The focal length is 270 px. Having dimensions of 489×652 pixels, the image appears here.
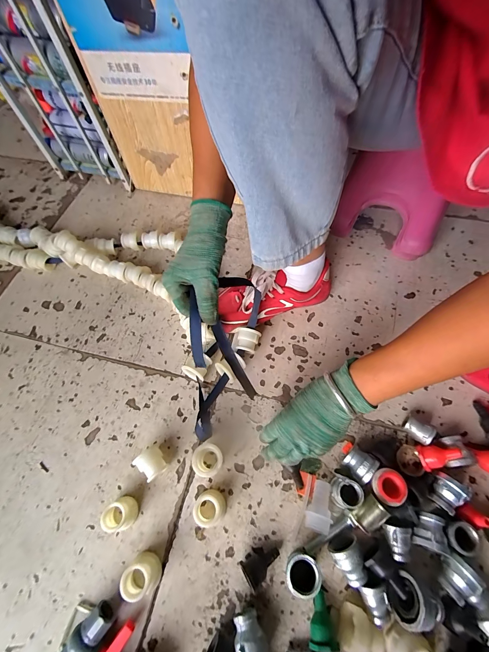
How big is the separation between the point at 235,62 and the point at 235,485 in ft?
1.540

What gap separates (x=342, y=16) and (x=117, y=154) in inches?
24.32

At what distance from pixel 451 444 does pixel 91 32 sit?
0.850m

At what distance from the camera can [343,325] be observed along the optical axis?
52.2 cm

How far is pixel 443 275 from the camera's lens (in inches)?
22.21

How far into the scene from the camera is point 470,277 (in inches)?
22.24

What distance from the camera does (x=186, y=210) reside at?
0.677 metres

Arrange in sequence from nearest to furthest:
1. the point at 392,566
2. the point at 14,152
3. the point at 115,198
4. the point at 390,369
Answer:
the point at 390,369, the point at 392,566, the point at 115,198, the point at 14,152

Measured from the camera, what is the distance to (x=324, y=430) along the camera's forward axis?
0.335 metres

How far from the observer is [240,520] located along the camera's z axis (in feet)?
1.273

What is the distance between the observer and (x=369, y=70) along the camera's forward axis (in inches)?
8.07

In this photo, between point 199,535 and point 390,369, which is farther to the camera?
point 199,535

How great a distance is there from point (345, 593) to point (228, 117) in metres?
0.538

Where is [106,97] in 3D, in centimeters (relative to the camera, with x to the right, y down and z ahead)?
(-26.7, -44.5, 53.4)

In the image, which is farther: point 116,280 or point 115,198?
point 115,198

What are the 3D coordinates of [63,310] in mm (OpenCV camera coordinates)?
(-370, -32, 562)

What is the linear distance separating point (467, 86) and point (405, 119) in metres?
0.056

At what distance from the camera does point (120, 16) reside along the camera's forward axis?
421 millimetres

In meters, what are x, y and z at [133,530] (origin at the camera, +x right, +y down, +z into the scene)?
(-0.156, 0.288, 0.387)

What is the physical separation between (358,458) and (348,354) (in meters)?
0.174

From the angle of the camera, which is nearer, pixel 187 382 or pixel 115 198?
pixel 187 382

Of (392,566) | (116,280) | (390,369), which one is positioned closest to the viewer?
(390,369)

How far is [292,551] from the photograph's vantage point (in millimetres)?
369
